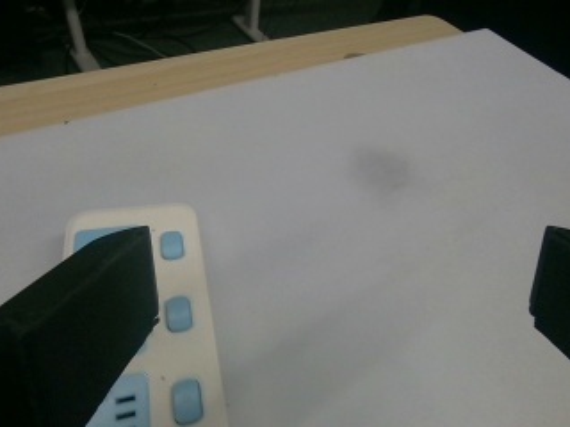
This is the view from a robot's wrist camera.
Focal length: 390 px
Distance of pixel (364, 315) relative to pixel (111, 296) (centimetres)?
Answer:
roughly 19.7 cm
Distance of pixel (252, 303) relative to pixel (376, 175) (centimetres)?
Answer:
roughly 15.9 cm
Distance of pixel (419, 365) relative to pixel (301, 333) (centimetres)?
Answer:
roughly 7.4 cm
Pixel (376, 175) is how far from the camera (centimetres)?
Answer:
That's 32.7 cm.
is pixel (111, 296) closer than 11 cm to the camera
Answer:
yes
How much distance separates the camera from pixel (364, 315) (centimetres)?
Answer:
I'd say 24.3 cm.
